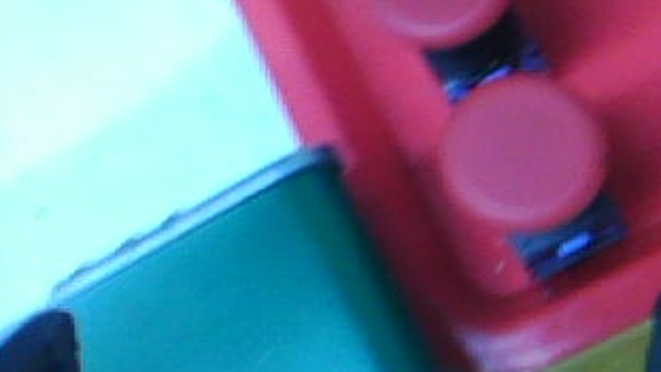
Suppose the lens faces north horizontally: is the red button seen at 521,151 more to the east or west of the image centre?

East.

Which side of the photo is the red button seen at 521,151 on, left or right?

Right.

